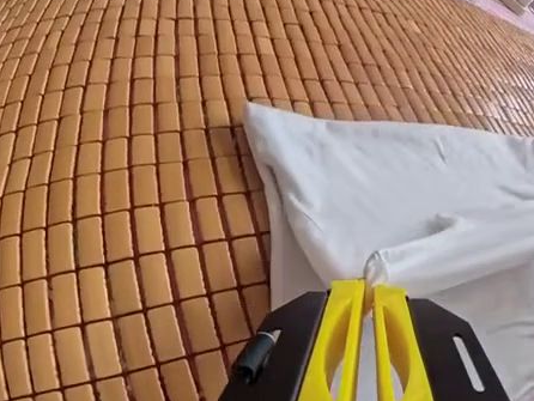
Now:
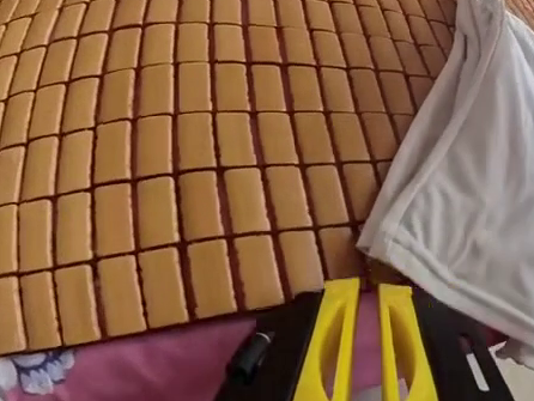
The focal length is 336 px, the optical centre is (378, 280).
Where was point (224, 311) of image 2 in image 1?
out of view
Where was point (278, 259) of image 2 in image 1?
out of view
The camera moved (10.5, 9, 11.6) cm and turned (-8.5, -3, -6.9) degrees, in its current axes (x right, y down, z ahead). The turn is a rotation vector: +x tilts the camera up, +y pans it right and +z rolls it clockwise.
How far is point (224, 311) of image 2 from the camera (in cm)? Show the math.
Match in image 1: out of view, so can't triangulate
Estimated depth ~ 16.7 cm
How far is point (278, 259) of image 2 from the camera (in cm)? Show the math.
Match in image 1: out of view, so can't triangulate
Estimated depth ~ 18.4 cm
